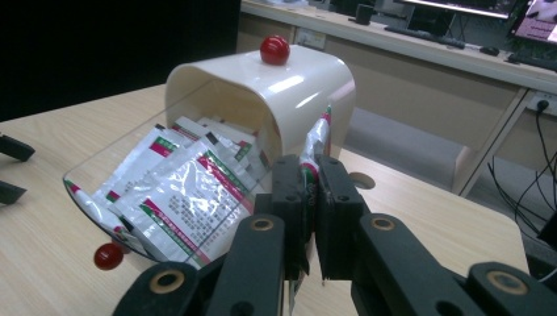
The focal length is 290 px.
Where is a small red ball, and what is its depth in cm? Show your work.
Position in the image: (273, 49)
Edge pixels: (260, 50), (289, 50)
Apparent span = 289 - 260 = 29 px
Physical span ≈ 2.4 cm
Depth = focal length * physical span / apparent span = 290 * 2.4 / 29 = 24.0 cm
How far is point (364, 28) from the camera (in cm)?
149.5
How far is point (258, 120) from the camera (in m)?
0.285
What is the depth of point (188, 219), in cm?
18.1
